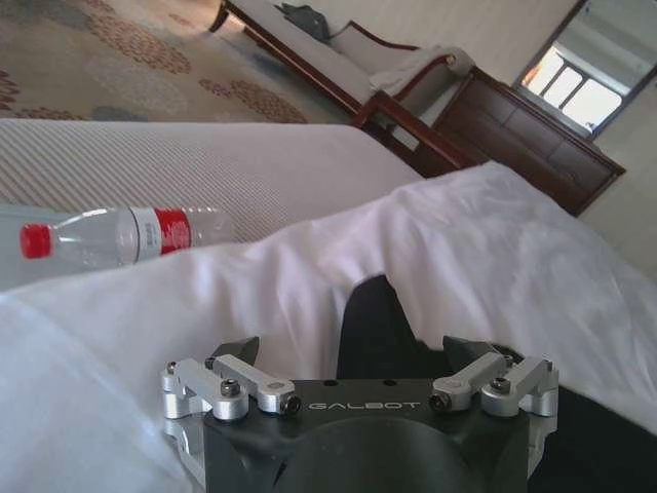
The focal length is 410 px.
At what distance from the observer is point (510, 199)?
1020 millimetres

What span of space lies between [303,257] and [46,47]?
1.912m

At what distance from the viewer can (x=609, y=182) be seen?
2.530 m

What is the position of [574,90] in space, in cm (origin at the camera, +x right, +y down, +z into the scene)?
(171.6, -113.7, 284.2)

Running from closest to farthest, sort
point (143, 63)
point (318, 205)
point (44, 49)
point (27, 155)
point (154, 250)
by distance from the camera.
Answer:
point (154, 250) → point (27, 155) → point (318, 205) → point (44, 49) → point (143, 63)

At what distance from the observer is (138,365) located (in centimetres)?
16.9

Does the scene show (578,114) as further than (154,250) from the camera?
Yes

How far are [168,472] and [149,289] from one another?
0.098 m

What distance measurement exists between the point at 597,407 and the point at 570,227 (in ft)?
2.946

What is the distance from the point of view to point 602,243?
3.982 feet

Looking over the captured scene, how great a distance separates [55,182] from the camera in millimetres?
480

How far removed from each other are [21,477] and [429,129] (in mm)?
1530

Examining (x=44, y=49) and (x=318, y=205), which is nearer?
(x=318, y=205)

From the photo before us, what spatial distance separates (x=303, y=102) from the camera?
303.4cm

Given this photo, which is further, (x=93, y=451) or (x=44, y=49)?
(x=44, y=49)

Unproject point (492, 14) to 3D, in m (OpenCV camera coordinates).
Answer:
(1.184, -1.745, 2.962)

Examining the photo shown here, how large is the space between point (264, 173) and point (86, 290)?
62.8 cm

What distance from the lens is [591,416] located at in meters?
0.356

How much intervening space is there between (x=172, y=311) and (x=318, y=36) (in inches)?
141.49

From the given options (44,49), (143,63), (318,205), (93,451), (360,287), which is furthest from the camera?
(143,63)

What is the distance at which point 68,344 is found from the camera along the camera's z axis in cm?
16.1

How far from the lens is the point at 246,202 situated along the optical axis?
68.2cm

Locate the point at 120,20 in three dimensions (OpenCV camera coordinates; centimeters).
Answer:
(-121.0, -133.2, 230.8)
